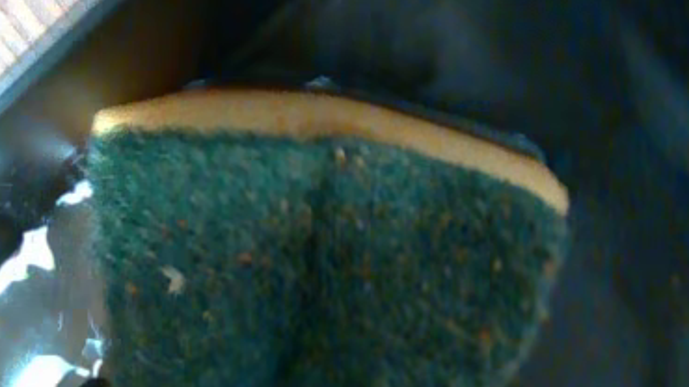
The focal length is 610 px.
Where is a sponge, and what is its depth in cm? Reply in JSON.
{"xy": [332, 237], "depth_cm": 6.1}
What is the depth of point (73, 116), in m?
0.07
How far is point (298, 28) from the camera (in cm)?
8.6
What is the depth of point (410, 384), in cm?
6.2
